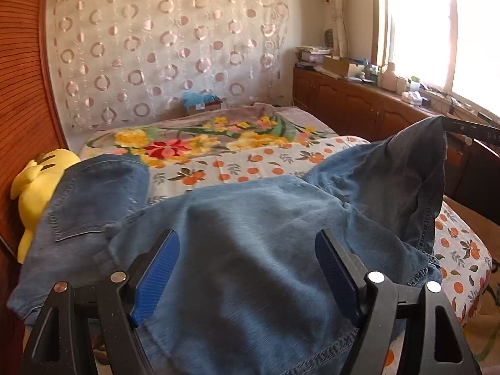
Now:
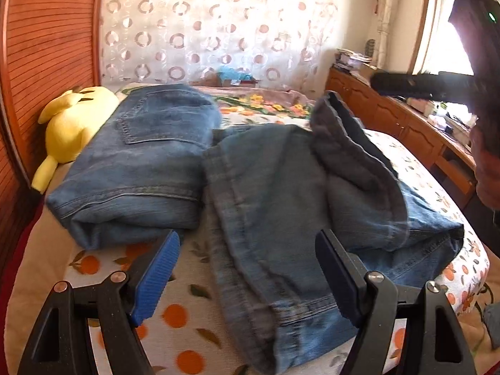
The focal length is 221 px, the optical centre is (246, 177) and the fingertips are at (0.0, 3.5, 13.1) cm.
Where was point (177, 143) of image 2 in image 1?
[92, 237]
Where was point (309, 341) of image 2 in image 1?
out of view
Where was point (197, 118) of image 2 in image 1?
[112, 199]
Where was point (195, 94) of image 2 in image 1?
[118, 162]
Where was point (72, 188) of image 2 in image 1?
[20, 295]
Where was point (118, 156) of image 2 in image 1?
[46, 260]
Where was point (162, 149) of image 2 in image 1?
[79, 246]
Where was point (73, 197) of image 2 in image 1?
[22, 303]
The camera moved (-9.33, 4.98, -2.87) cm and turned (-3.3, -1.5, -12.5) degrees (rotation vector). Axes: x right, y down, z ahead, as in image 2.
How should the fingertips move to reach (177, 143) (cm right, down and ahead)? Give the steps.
Match in image 1: (92, 237)
Lens distortion: too large to triangulate
Depth by eye ≈ 21.4 cm
Right of the camera ≈ -7.0 cm
Down from the camera ≈ -3.5 cm
From the fingertips = (right, down, depth) - fingertips = (-7.0, -3.5, 21.4) - (0.0, 3.5, 13.1) = (-7.0, -7.0, 8.3) cm
Between the fingers? no
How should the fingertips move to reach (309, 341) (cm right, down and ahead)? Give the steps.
Match in image 1: out of view, so can't triangulate
Depth by eye ≈ 11.4 cm
Right of the camera ≈ 4.2 cm
Down from the camera ≈ 11.0 cm
From the fingertips = (right, down, depth) - fingertips = (4.2, 11.0, 11.4) - (0.0, 3.5, 13.1) = (4.2, 7.5, -1.7) cm
Between the fingers? no
